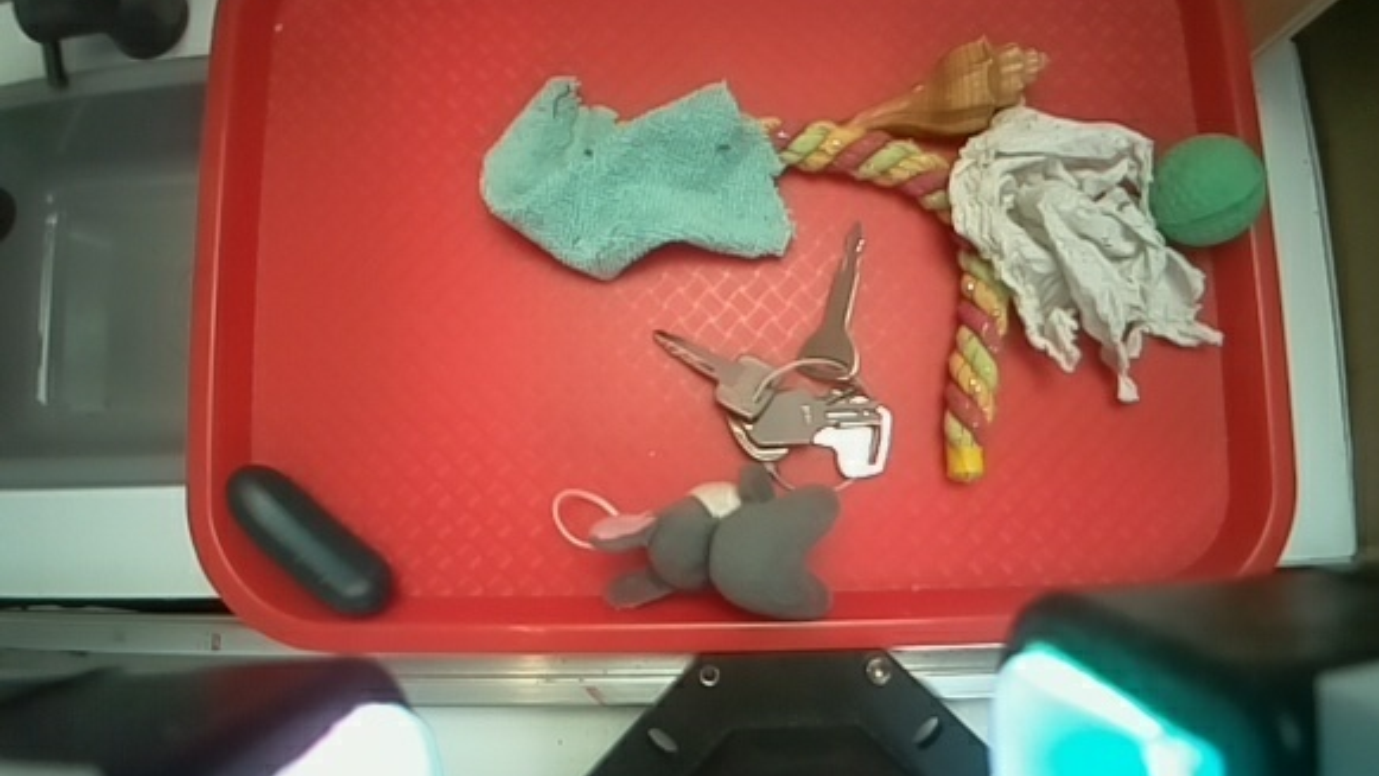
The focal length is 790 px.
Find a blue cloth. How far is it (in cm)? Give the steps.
Pixel: (604, 191)
Opposite edges: (483, 179), (772, 179)
Apparent size = 772 − 483 = 289 px
True size ≈ 10.6 cm
Distance = focal length × true size ÷ apparent size = 790 × 10.6 ÷ 289 = 29.0 cm
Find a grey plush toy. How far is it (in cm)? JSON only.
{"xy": [746, 539], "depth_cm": 25.1}
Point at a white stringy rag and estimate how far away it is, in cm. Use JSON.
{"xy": [1031, 198], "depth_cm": 27.2}
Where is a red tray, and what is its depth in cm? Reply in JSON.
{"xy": [397, 352], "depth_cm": 28.7}
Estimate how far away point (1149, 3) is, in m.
0.30
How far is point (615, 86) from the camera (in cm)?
29.7
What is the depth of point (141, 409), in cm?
29.6
